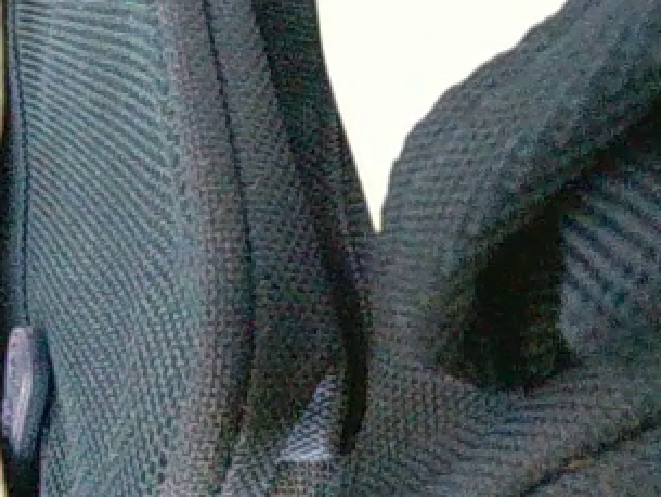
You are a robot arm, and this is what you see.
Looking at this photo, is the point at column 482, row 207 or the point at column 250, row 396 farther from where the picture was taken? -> the point at column 250, row 396
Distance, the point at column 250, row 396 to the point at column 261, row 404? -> 0.002 meters
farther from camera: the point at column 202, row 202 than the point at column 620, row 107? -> yes
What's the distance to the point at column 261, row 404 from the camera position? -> 0.098 meters
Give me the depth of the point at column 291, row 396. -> 0.100 meters
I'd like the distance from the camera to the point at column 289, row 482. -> 0.101 meters
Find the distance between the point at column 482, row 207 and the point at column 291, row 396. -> 0.046 meters
